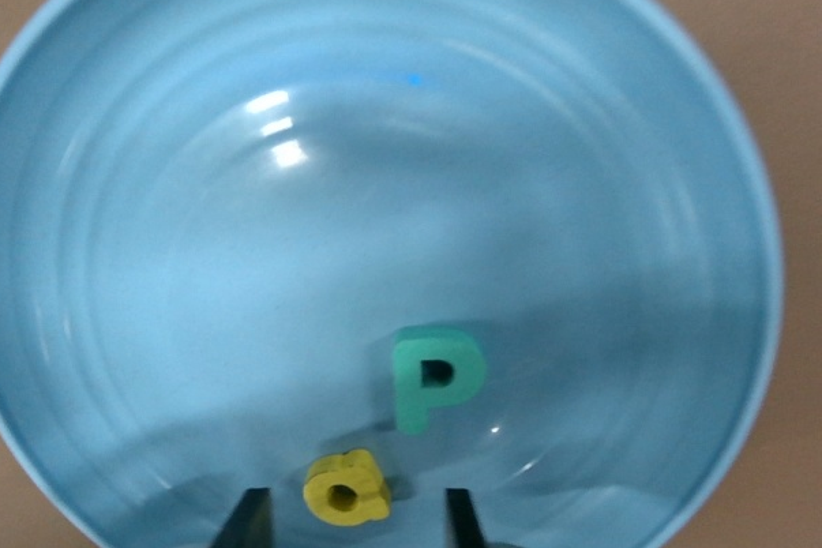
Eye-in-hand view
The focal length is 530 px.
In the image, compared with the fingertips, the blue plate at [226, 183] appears higher.
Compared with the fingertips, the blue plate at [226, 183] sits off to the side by 0.030 metres left.
